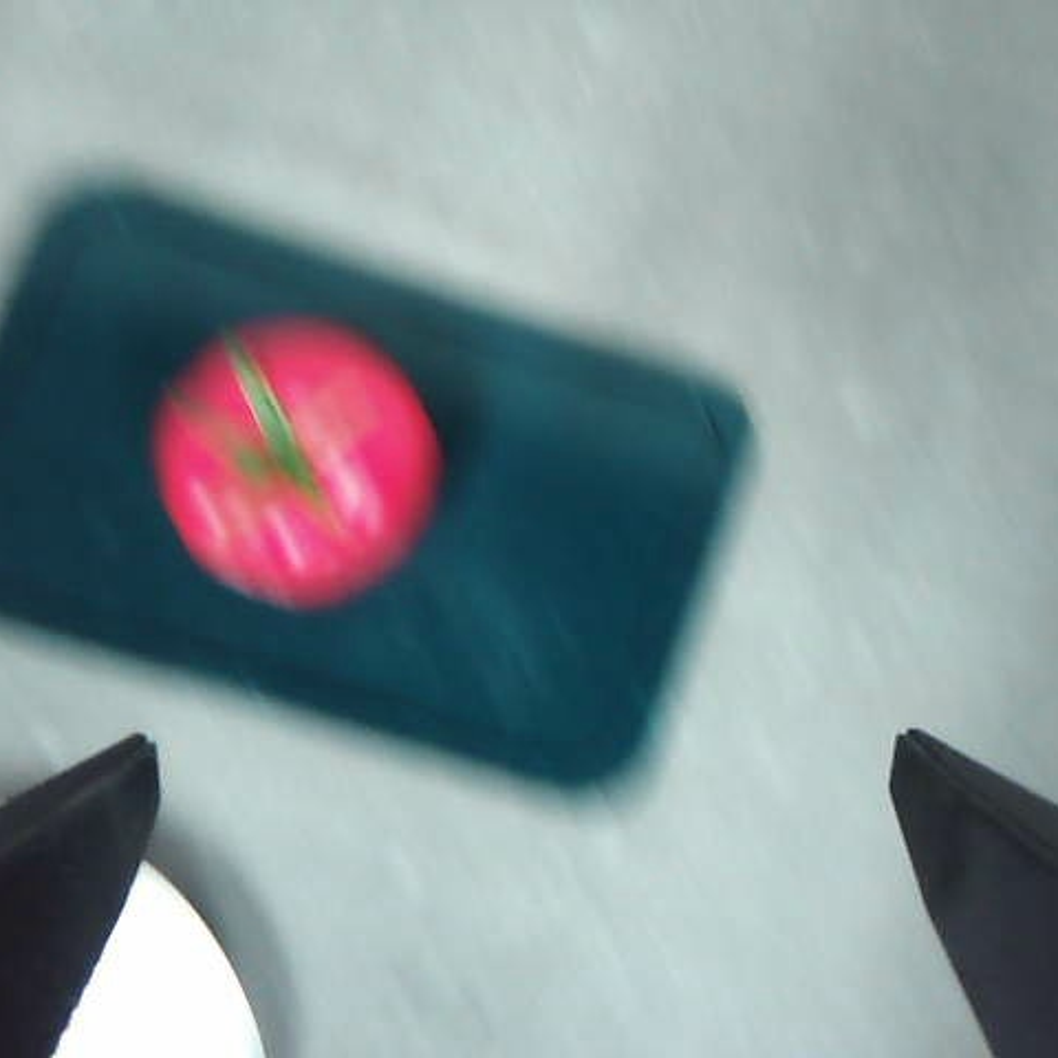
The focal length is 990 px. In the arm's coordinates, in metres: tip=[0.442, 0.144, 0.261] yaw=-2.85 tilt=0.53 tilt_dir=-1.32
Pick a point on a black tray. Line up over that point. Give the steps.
Black tray: pixel (514, 649)
Spot straight below the gripper: (504, 713)
Offset right in the picture ~ 0.004 m
Offset up in the picture ~ 0.023 m
Picture right, in the arm's axes = (cos(yaw), sin(yaw)) = (cos(-2.85), sin(-2.85)) = (-0.958, -0.287)
Picture up, in the arm's axes = (-sin(yaw), cos(yaw)) = (0.287, -0.958)
Move = offset right * picture right + offset up * picture up = 0.004 * (-0.958, -0.287) + 0.023 * (0.287, -0.958) = (0.003, -0.023) m
New position = tip + move = (0.442, 0.144) + (0.003, -0.023) = (0.445, 0.121) m
Length of the move = sqrt(0.003**2 + (-0.023)**2) = 0.023 m
Already lined up (within 0.02 m)? 0.023 >= 0.02, so no
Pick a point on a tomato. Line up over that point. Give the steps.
Tomato: pixel (298, 461)
Spot straight below the gripper: (504, 713)
Offset right in the picture ~ -0.060 m
Offset up in the picture ~ 0.071 m
Picture right, in the arm's axes = (cos(yaw), sin(yaw)) = (cos(-2.85), sin(-2.85)) = (-0.958, -0.287)
Picture up, in the arm's axes = (-sin(yaw), cos(yaw)) = (0.287, -0.958)
Move = offset right * picture right + offset up * picture up = -0.060 * (-0.958, -0.287) + 0.071 * (0.287, -0.958) = (0.078, -0.051) m
New position = tip + move = (0.442, 0.144) + (0.078, -0.051) = (0.520, 0.093) m
Length of the move = sqrt(0.078**2 + (-0.051)**2) = 0.093 m
Already lined up (within 0.02 m)? 0.093 >= 0.02, so no
